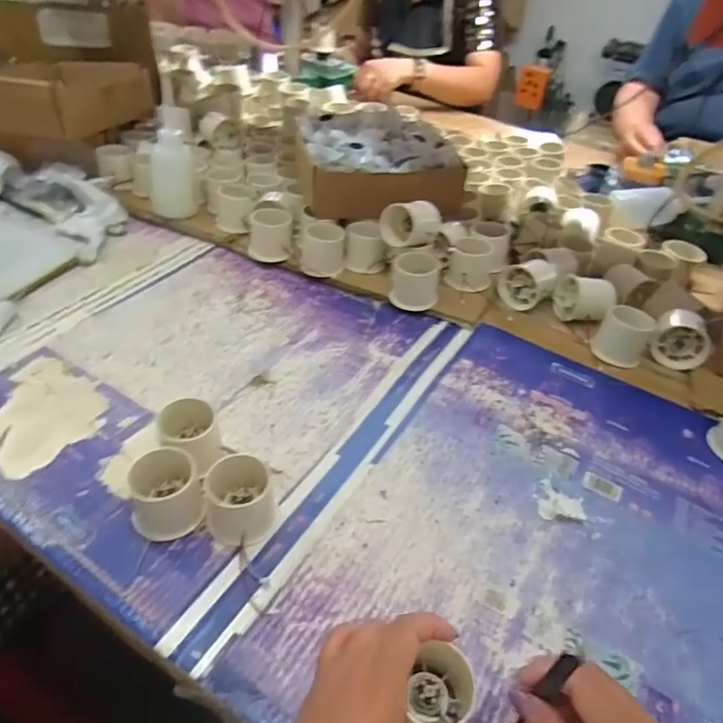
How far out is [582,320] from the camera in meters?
0.665

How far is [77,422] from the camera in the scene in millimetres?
518

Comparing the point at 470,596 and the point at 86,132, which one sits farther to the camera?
the point at 86,132

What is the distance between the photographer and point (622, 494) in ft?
1.626

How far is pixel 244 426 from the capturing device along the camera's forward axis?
52.8 centimetres

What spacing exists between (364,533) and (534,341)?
328 mm

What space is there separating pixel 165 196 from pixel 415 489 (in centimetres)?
54.5

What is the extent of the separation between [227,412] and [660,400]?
463 millimetres

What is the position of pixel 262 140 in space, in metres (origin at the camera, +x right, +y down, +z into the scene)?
(-0.169, -0.378, 0.942)

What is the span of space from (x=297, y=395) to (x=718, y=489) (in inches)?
15.92

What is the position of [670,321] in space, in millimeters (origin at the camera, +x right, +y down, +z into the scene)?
(362, -47, 646)

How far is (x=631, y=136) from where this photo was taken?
1117 millimetres

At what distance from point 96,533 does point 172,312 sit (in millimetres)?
285

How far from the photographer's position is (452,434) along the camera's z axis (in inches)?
21.02

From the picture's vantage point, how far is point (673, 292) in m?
0.667

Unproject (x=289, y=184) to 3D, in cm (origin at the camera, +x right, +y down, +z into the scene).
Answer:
(-10.5, -25.8, 80.4)

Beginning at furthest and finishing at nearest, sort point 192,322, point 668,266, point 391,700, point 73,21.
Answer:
1. point 73,21
2. point 668,266
3. point 192,322
4. point 391,700

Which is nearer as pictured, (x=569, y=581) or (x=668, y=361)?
(x=569, y=581)

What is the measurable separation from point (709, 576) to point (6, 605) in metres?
0.663

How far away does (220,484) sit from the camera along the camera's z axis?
45.1 cm

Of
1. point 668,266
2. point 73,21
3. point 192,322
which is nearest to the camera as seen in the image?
point 192,322

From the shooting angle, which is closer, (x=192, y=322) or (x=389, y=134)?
(x=192, y=322)

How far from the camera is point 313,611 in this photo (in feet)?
1.331
